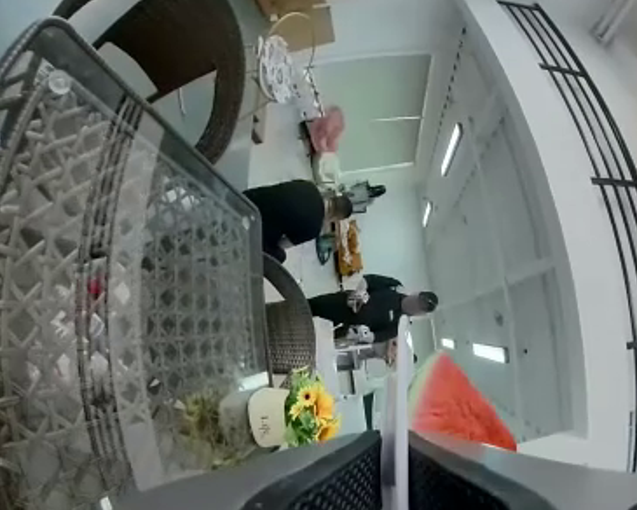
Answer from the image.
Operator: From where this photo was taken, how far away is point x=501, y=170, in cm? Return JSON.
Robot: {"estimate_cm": 259}
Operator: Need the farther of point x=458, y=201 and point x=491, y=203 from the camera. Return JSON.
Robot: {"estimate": "point x=458, y=201"}
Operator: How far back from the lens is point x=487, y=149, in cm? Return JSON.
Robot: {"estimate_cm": 286}
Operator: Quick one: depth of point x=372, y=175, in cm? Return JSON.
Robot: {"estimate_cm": 629}
